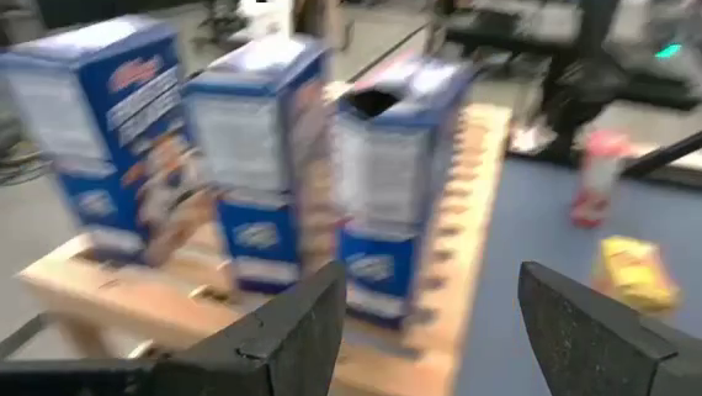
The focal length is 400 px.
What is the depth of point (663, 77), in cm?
98.6
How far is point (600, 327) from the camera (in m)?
0.070
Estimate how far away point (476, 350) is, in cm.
39.9
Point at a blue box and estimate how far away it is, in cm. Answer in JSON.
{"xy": [398, 112], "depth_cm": 14.1}
